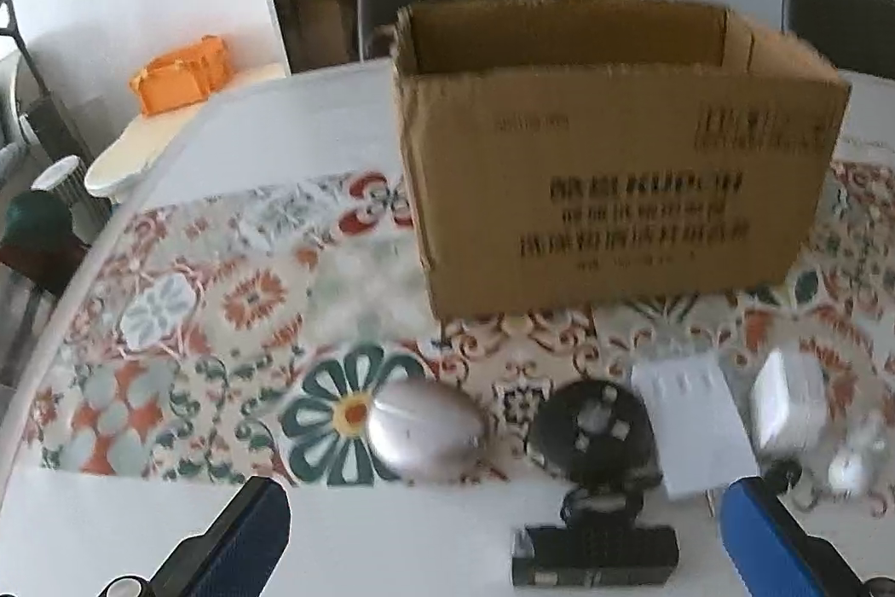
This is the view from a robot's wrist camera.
To keep a tool well away from the white charger cube seen at column 790, row 400, on which side of the black remote-like bar should it wait, left or right in the image?
Left.

Which side of the silvery oval mouse is the inner side, facing the round black disc, in the image, right or left?
Right.

Which side of the open cardboard box seen at column 618, row 180 would you tap to send it away from the middle of the picture, right or left?
Left.

Which side of the black remote-like bar, left or right from the camera's view, can a gripper come in from sideways with no risk of bumping the silvery oval mouse?
Right.

Which side of the image centre is crowded by the white charger cube seen at column 790, row 400, left or right?
Right.

Which would use up more space in a suitcase: the silvery oval mouse or the open cardboard box seen at column 618, row 180?
The open cardboard box.

